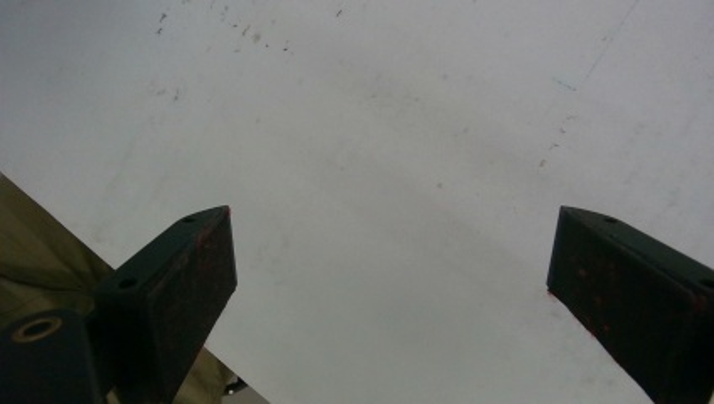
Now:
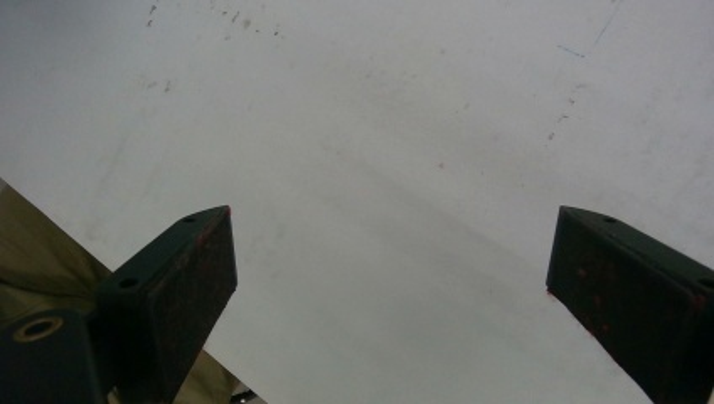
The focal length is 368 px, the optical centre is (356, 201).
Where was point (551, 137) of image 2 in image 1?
[543, 163]
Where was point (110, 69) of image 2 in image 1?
[119, 74]
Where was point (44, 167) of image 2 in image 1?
[51, 168]
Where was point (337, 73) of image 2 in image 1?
[344, 91]
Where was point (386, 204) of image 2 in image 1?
[387, 219]
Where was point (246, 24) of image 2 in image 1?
[256, 38]
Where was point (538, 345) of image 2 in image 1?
[522, 356]
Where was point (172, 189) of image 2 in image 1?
[180, 195]
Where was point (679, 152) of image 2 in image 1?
[656, 183]
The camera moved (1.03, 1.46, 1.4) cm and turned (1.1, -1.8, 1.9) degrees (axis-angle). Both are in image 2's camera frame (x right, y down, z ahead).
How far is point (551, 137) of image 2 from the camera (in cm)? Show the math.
Match in image 1: (543, 163)
Lens distortion: small
Without the rotation = (543, 163) rotated by (-1.1, 1.8, -1.9) degrees = (556, 163)
Shift in y = 163 − 137 = 26 px
Pixels from centre = 163 − 201 = -38 px
Depth = (focal length × move down − pixels from centre × move ahead) / shift = (368 × 1.46 − (-38) × 1.4) / 26 = (537.28 − (-53.2)) / 26 = 590.48 / 26 = 22.7 cm
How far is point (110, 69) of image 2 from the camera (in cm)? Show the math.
Match in image 1: (119, 74)
Lens distortion: small
Without the rotation = (119, 74) rotated by (-1.1, 1.8, -1.9) degrees = (133, 92)
Shift in x = 133 − 110 = 23 px
Pixels from centre = 133 − 356 = -223 px
Depth = (focal length × move right − pixels from centre × move ahead) / shift = (368 × 1.03 − (-223) × 1.4) / 23 = (379.04 − (-312.2)) / 23 = 691.24 / 23 = 30.1 cm
